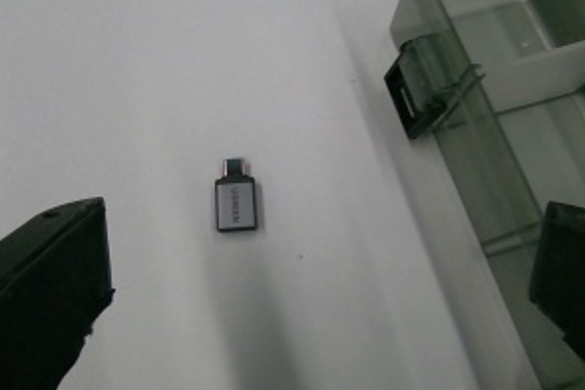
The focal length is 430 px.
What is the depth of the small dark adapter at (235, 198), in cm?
16.2
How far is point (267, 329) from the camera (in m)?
0.146
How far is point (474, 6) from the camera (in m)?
0.179
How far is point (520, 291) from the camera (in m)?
0.134
